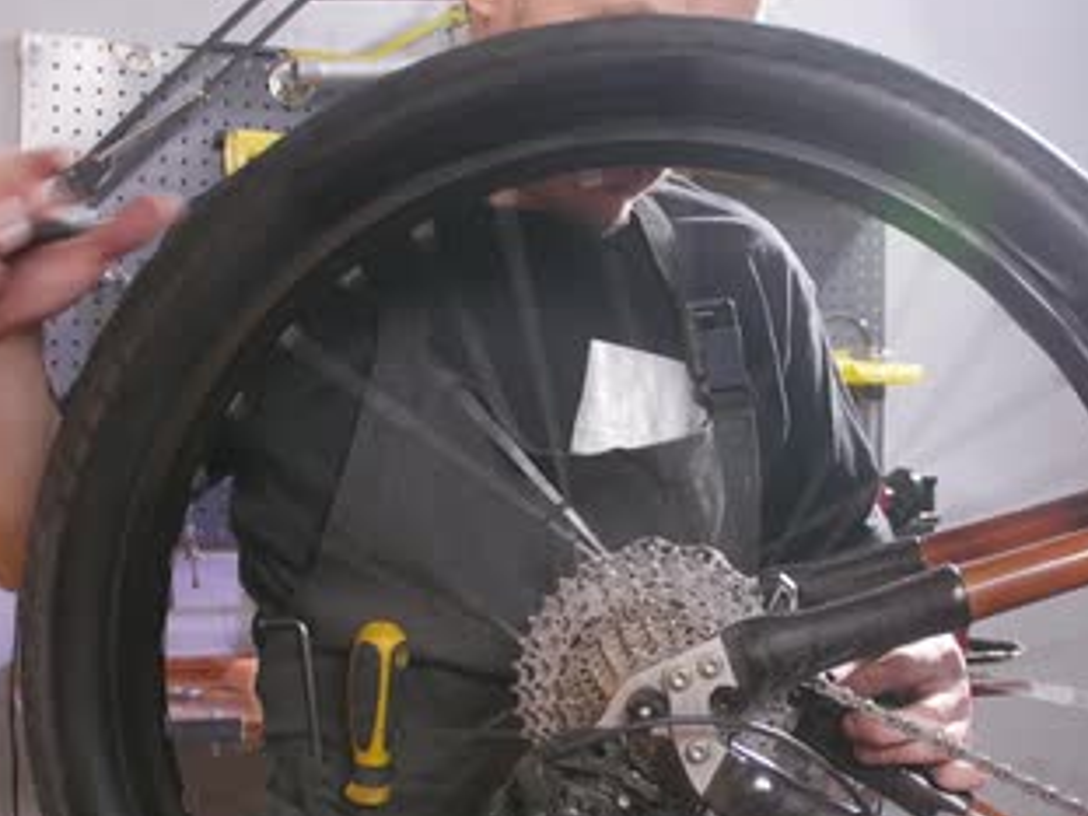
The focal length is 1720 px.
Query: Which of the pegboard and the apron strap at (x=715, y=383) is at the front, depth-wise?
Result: apron strap
